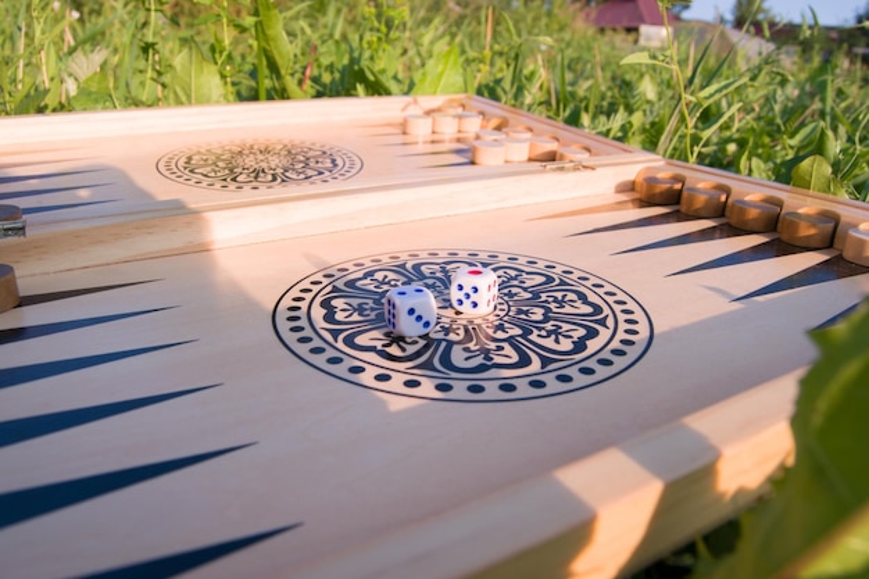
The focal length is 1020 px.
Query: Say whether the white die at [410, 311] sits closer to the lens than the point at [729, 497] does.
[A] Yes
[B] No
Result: [B] No
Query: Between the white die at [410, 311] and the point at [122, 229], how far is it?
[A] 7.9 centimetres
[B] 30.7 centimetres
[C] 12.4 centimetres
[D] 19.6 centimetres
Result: [C] 12.4 centimetres
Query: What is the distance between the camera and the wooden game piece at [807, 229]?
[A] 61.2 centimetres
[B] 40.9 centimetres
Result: [B] 40.9 centimetres
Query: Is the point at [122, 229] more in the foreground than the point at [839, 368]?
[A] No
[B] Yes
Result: [A] No
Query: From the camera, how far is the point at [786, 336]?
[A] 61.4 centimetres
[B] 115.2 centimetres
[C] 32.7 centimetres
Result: [C] 32.7 centimetres
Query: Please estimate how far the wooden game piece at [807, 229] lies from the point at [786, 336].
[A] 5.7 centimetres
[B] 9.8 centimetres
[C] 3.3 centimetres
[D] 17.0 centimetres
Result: [B] 9.8 centimetres
